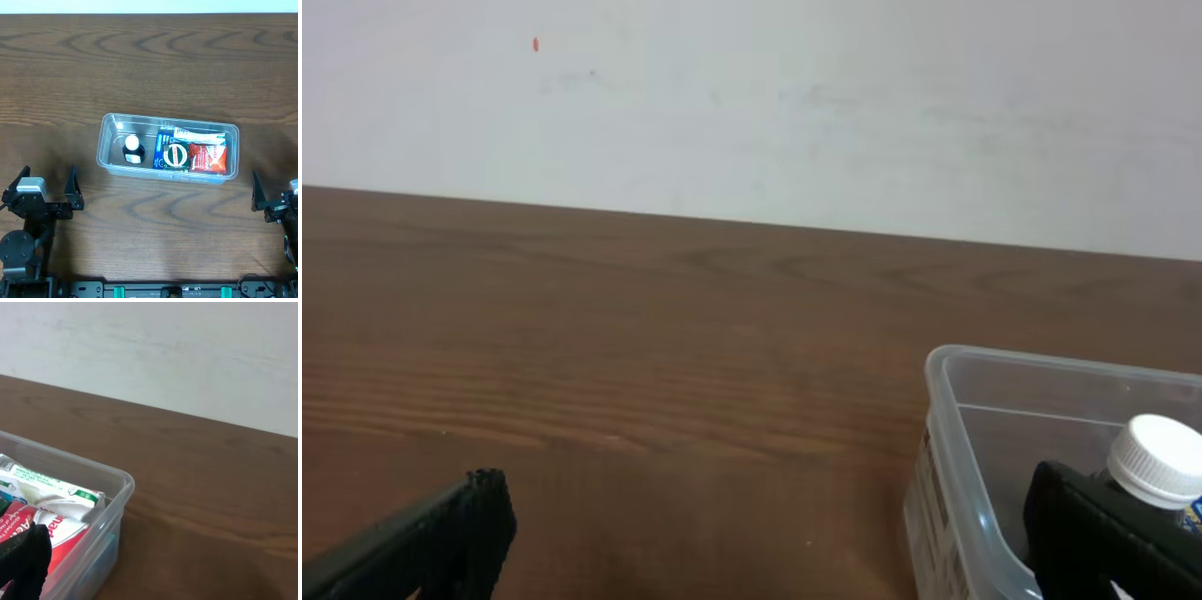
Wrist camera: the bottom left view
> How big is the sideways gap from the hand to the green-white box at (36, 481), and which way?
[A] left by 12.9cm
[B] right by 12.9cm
A
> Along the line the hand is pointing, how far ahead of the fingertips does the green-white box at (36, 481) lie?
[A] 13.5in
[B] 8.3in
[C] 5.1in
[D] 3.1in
C
